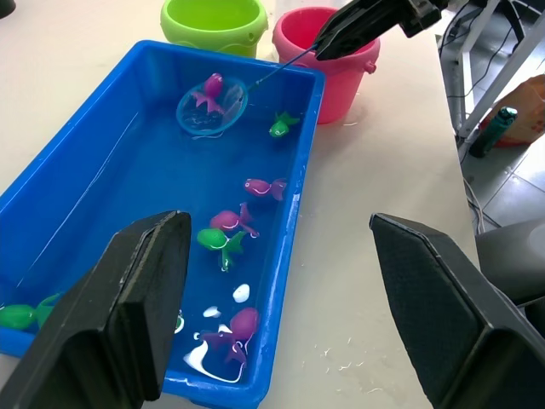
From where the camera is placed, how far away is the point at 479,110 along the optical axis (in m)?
1.313

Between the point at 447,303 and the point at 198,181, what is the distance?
10.62 inches

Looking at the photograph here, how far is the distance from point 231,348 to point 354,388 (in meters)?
0.091

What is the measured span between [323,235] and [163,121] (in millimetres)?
208

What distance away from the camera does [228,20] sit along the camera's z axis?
0.397m

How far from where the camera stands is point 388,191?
33.6cm

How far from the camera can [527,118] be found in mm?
1248

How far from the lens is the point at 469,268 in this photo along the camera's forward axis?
2.54 inches

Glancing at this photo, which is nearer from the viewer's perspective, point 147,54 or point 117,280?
point 117,280

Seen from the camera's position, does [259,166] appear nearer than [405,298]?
No

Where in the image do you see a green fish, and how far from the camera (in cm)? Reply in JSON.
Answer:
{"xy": [281, 125], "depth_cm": 34.2}

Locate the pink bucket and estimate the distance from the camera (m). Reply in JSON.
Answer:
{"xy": [338, 87], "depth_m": 0.333}

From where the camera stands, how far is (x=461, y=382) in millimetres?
61

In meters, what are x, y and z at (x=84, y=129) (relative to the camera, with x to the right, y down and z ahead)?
(-0.148, -0.059, 0.263)

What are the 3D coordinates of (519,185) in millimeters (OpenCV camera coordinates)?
(972, -72, 1284)

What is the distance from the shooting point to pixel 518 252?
0.400m

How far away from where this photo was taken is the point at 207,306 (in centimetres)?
23.9

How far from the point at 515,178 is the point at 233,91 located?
1397mm

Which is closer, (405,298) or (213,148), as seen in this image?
(405,298)
